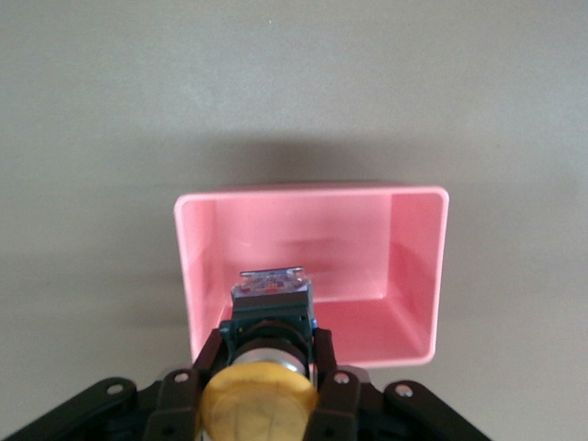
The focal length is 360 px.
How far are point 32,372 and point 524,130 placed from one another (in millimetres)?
417

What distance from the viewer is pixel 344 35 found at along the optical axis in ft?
0.761

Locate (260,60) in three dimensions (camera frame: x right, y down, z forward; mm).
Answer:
(-24, -106, 232)

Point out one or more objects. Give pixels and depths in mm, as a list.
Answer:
- yellow button [259,401]: 104 mm

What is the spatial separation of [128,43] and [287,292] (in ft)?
0.627

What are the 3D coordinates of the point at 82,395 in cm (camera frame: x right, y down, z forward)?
(-6.5, 5.3, 10.7)

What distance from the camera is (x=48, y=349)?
0.897 ft

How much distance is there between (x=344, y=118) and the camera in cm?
24.5

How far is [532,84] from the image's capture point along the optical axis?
248mm

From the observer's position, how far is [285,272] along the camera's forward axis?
0.175 metres

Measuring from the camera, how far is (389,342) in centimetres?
23.6

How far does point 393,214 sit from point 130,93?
0.650 feet

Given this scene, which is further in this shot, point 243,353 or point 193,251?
point 193,251

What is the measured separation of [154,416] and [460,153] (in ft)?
0.815

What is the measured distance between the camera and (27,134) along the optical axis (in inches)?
9.22

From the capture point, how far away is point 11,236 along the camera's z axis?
0.820 ft

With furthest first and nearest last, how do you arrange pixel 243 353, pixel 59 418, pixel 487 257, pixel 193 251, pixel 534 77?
pixel 487 257 → pixel 534 77 → pixel 193 251 → pixel 243 353 → pixel 59 418

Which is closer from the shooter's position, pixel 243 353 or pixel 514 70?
pixel 243 353
